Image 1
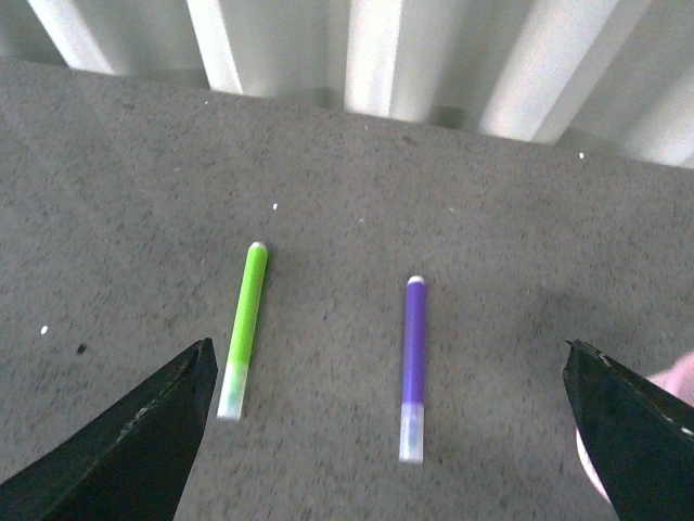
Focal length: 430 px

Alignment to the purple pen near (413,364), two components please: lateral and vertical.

3.8 cm right, 14.3 cm down

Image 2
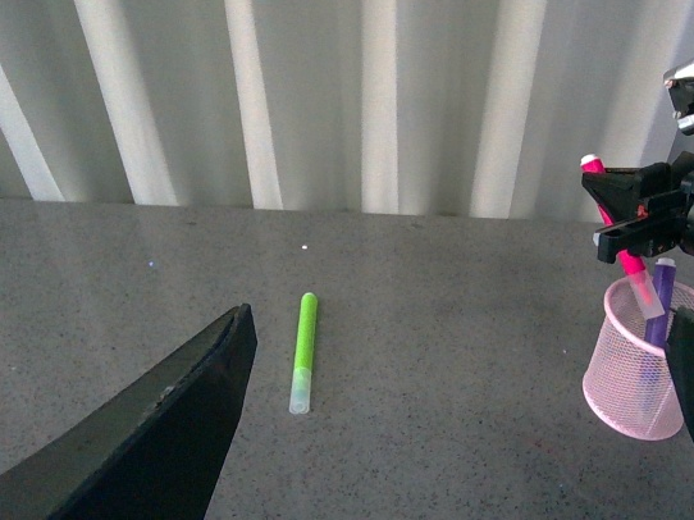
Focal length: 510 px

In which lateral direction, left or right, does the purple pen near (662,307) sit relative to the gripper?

Right

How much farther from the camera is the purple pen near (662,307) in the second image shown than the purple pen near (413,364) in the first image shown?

8.2 cm

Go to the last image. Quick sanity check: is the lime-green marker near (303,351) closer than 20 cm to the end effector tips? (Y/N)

N

